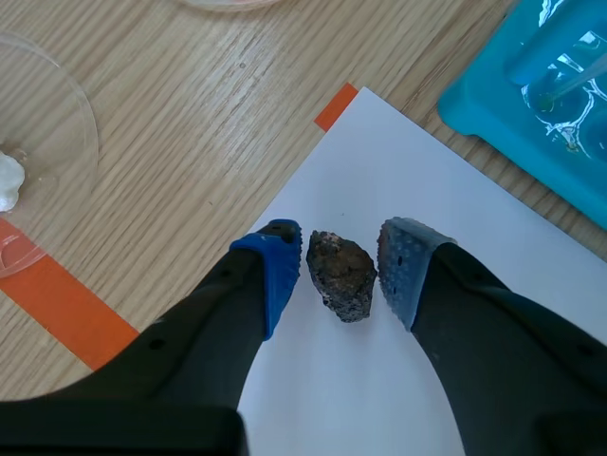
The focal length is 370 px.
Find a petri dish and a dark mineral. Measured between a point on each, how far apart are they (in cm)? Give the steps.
Petri dish: at (47, 121), depth ≈ 13.7 cm
Dark mineral: at (342, 270), depth ≈ 12.7 cm
Difference in the image plane ≈ 12.1 cm
Depth difference = 13.7 − 12.7 = 1.0 cm
Straight-line distance = √(difference in the image plane² + depth difference²) = √(12.1² + 1.0²) = 12.1 cm
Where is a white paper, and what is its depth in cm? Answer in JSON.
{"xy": [334, 387], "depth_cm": 12.5}
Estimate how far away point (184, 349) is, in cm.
7.0
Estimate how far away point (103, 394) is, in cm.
6.0
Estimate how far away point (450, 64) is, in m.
0.14
